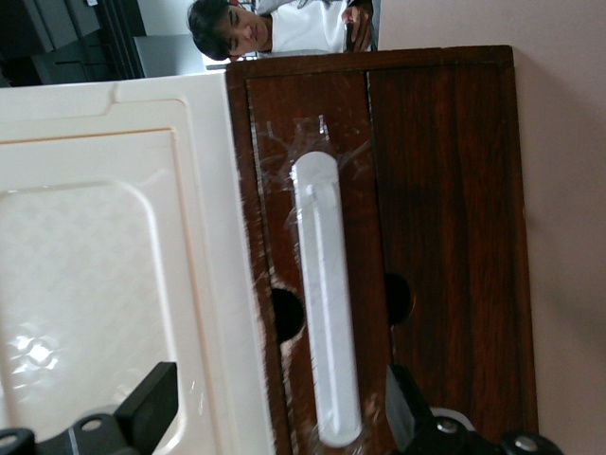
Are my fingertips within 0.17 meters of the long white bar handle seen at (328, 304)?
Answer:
Yes.
